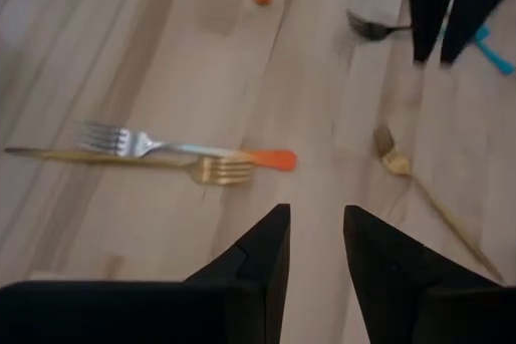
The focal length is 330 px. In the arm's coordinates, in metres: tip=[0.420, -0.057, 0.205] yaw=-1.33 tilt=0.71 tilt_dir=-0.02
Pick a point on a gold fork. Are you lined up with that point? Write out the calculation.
Gold fork: pixel (211, 169)
Going straight down, the gripper lands at: (255, 258)
Gap right in the image ~ -0.046 m
Gap up in the image ~ 0.079 m
Image right, in the arm's axes = (cos(yaw), sin(yaw)) = (cos(-1.33), sin(-1.33)) = (0.238, -0.971)
Image up, in the arm's axes = (-sin(yaw), cos(yaw)) = (0.971, 0.238)
Move = gap right * image right + gap up * image up = -0.046 * (0.238, -0.971) + 0.079 * (0.971, 0.238) = (0.066, 0.063) m
New position = tip + move = (0.420, -0.057) + (0.066, 0.063) = (0.486, 0.006) m
Distance to move = sqrt(0.066**2 + 0.063**2) = 0.091 m
Lined up (within 0.02 m)? 0.091 >= 0.02, so no
